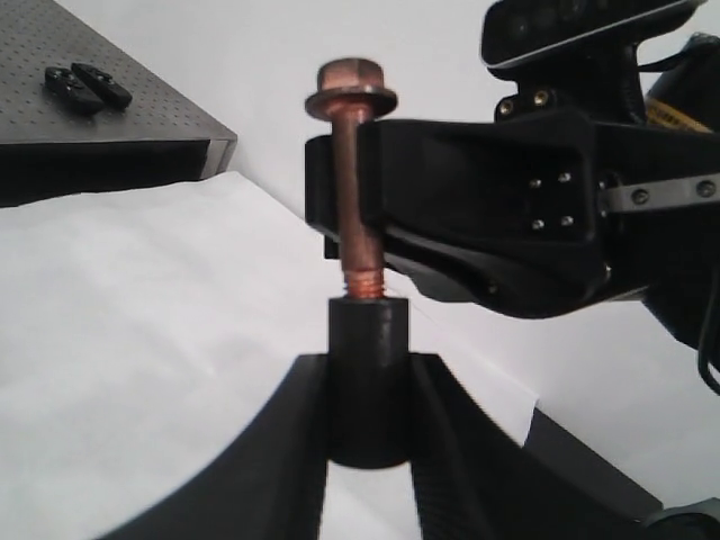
**Question:** So how far away from us is the spot at pixel (336, 497) in this picture?
Options: 46 centimeters | 21 centimeters
**Answer:** 46 centimeters

**Question:** What distance separates the spot at pixel (621, 383) from the camera?
Options: 67 centimeters | 32 centimeters
**Answer:** 67 centimeters

**Question:** please estimate depth for the spot at pixel (628, 19)
Options: 15 centimeters | 5 centimeters | 3 centimeters | 9 centimeters
**Answer:** 15 centimeters

**Question:** From this vantage point, how far off is the spot at pixel (564, 75)?
Options: 11 centimeters | 28 centimeters | 17 centimeters
**Answer:** 17 centimeters

**Question:** Depth of the spot at pixel (35, 365) from the viewer?
Options: 11 centimeters | 43 centimeters | 22 centimeters | 87 centimeters
**Answer:** 43 centimeters

**Question:** In this picture, how far from the camera is the spot at pixel (261, 371)?
Options: 28 centimeters | 54 centimeters
**Answer:** 54 centimeters

**Question:** So how far away from us is the spot at pixel (253, 237) in this picture?
Options: 157 centimeters | 16 centimeters | 34 centimeters | 73 centimeters
**Answer:** 73 centimeters

